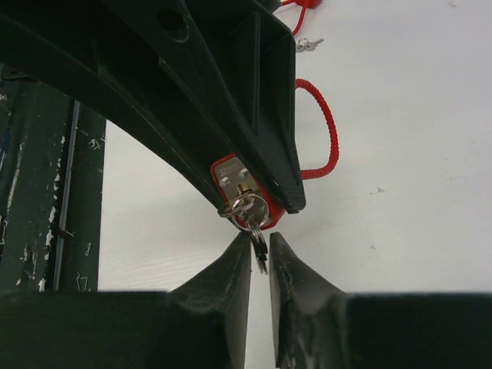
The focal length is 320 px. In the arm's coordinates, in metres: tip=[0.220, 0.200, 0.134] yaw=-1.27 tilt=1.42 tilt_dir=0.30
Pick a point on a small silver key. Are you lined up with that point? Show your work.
Small silver key: at (310, 45)
Where the gripper would land, going straight down: (260, 240)
Error right in the picture ≈ 0.063 m
Error up in the picture ≈ 0.330 m
Picture right, in the arm's axes = (cos(yaw), sin(yaw)) = (cos(-1.27), sin(-1.27)) = (0.296, -0.955)
Picture up, in the arm's axes = (-sin(yaw), cos(yaw)) = (0.955, 0.296)
Move = error right · picture right + error up · picture up = 0.063 · (0.296, -0.955) + 0.330 · (0.955, 0.296) = (0.334, 0.038) m
New position = tip + move = (0.220, 0.200) + (0.334, 0.038) = (0.554, 0.238) m
Distance to move = √(0.334² + 0.038²) = 0.336 m
Lined up (within 0.02 m)? 0.336 ≥ 0.02, so no
